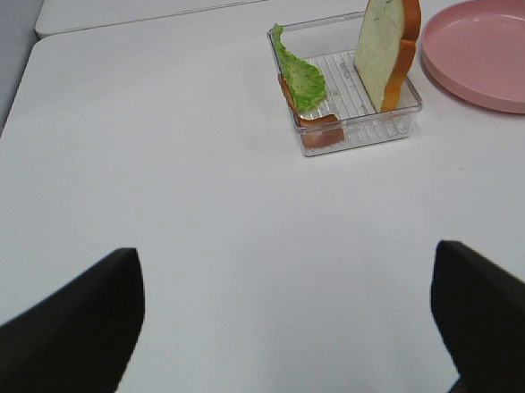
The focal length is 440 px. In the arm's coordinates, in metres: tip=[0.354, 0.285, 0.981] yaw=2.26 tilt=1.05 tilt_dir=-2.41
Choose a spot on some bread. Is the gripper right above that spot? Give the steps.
Bread: pixel (385, 54)
Where the gripper would land: below the image
Error right in the image ≈ 0.097 m
Error up in the image ≈ 0.335 m
Image right, in the arm's axes = (cos(yaw), sin(yaw)) = (cos(2.26), sin(2.26)) = (-0.636, 0.772)
Image up, in the arm's axes = (-sin(yaw), cos(yaw)) = (-0.772, -0.636)
Move = error right · image right + error up · image up = 0.097 · (-0.636, 0.772) + 0.335 · (-0.772, -0.636) = (-0.320, -0.138) m
New position = tip + move = (0.354, 0.285) + (-0.320, -0.138) = (0.034, 0.147) m
Length of the move = √((-0.320)² + (-0.138)²) = 0.348 m
Lined up (within 0.02 m)? 0.348 ≥ 0.02, so no
